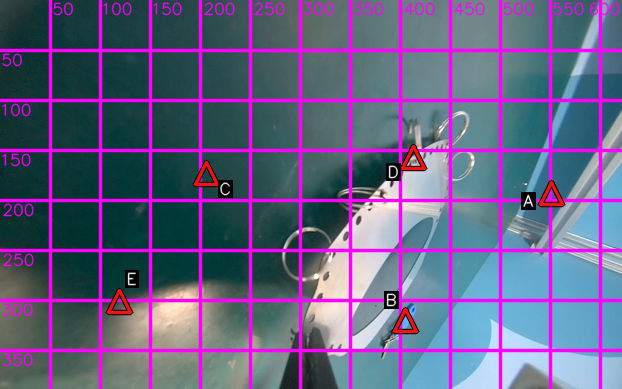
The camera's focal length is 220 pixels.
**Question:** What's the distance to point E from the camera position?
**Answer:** 67 mm

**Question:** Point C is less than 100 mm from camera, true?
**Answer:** Yes

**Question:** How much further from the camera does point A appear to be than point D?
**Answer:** 326 mm

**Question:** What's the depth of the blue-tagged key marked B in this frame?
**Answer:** 279 mm

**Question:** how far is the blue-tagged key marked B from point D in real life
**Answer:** 224 mm

